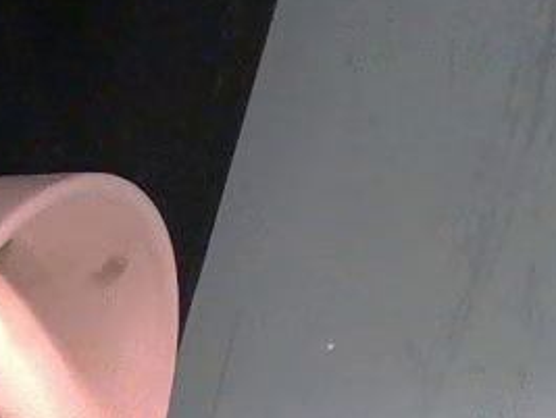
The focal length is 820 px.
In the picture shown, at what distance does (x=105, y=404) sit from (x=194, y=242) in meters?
0.225

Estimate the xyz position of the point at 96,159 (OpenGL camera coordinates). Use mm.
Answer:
(-72, 19, -323)

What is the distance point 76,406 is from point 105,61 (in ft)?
0.475

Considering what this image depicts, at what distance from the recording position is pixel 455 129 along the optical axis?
76.2 cm

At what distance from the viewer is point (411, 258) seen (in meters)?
0.743

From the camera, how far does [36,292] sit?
212 mm

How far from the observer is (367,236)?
755mm

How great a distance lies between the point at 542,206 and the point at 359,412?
0.238 meters

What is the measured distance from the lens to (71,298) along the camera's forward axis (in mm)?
212

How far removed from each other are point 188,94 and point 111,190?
239 millimetres

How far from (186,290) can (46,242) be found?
0.259 m

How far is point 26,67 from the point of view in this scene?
0.864 ft

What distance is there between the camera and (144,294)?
20.9cm

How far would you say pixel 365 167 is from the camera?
0.769 meters

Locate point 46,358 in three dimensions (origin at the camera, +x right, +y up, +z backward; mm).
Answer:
(-64, -42, -221)

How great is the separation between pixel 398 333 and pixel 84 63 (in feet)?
1.621

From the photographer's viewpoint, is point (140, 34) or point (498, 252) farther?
point (498, 252)

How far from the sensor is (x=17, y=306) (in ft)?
0.708

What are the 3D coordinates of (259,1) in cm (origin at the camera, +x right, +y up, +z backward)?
(-1.1, 11.1, -46.1)

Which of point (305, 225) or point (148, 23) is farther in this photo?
point (305, 225)
